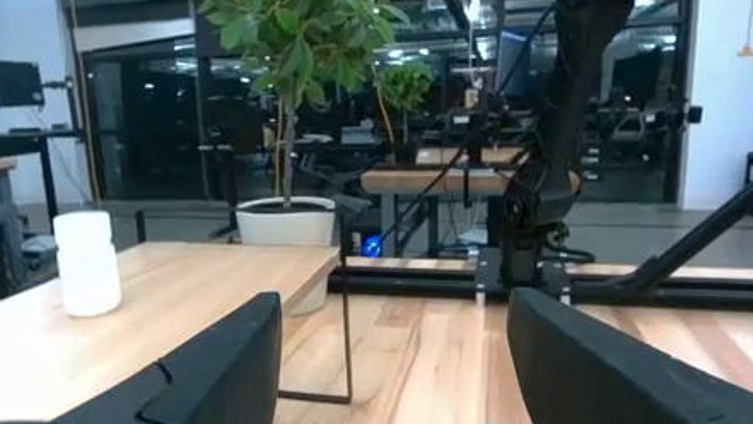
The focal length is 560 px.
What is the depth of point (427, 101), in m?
2.64
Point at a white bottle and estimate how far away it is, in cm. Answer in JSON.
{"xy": [86, 255], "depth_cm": 33.0}
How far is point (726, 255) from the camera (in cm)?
303.2
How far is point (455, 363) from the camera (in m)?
0.57
